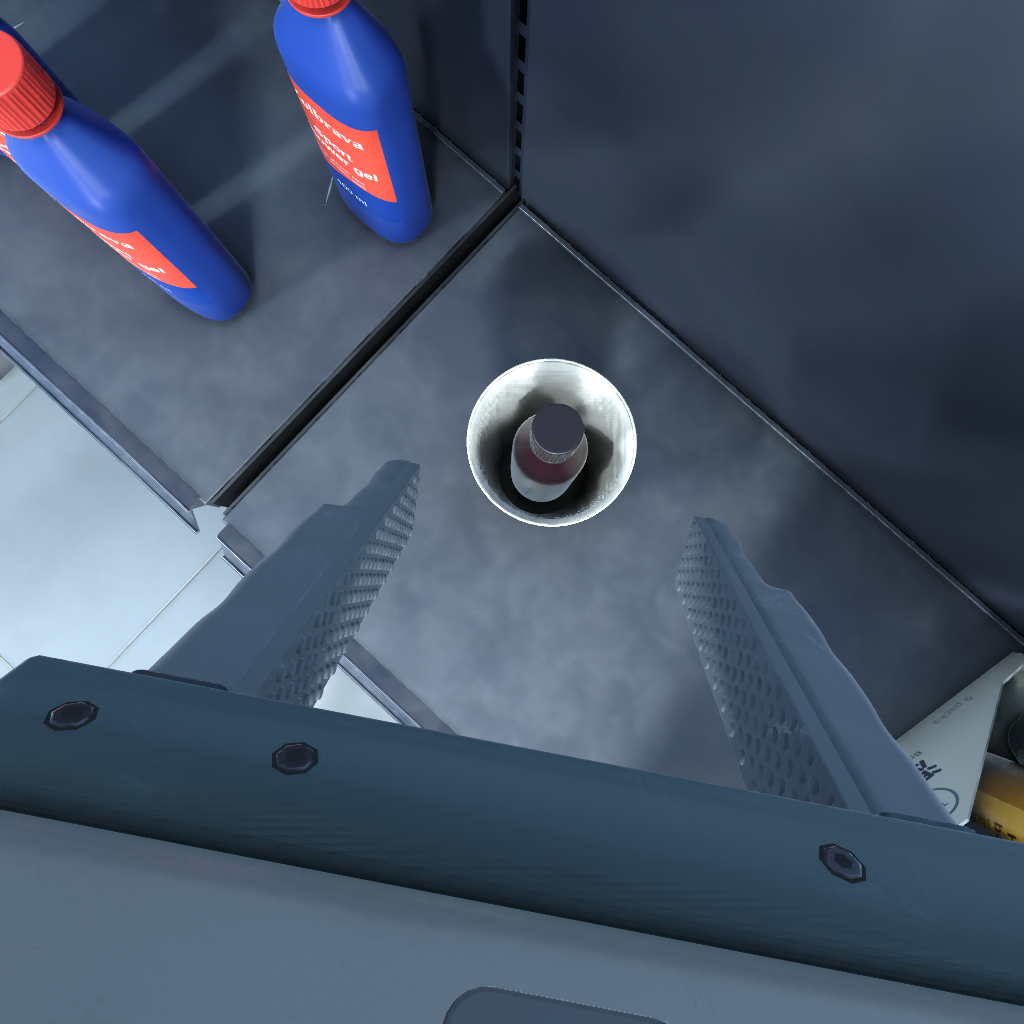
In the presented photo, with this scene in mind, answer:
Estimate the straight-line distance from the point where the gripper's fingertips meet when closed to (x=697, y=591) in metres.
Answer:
0.050

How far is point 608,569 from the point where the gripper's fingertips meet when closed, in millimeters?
255

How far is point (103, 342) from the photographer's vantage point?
18.28 inches

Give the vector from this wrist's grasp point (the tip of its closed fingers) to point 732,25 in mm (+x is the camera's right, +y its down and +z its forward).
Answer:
(72, -189, 42)

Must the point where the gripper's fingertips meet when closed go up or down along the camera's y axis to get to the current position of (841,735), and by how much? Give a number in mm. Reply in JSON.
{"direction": "down", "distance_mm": 33}

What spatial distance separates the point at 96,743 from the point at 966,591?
525mm

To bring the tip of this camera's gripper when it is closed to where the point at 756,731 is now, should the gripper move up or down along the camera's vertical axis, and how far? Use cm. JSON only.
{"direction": "down", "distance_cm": 3.9}

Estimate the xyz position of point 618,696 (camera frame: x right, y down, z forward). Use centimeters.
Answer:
(7.2, 12.5, 44.6)

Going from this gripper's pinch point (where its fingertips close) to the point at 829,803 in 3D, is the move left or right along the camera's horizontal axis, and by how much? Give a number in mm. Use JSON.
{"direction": "right", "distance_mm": 35}

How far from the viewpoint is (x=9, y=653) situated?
153.1cm

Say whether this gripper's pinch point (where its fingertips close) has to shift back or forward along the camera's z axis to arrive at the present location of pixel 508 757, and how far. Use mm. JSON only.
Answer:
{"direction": "back", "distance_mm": 133}

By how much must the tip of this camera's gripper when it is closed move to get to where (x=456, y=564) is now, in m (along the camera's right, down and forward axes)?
(-0.050, 0.032, 0.245)

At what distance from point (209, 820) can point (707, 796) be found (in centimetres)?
5.2

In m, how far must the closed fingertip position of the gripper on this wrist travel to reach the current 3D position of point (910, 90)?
0.191

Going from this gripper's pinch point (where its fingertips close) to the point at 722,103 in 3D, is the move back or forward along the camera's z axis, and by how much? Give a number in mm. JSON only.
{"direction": "forward", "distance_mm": 75}

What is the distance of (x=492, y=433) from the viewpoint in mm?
400

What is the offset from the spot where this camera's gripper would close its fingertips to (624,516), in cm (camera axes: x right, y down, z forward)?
(6.6, -0.1, 25.0)

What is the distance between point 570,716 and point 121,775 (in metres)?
0.404

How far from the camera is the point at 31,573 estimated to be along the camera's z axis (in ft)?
5.081

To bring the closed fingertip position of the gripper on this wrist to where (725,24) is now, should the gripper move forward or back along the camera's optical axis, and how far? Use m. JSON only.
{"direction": "forward", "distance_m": 0.044}
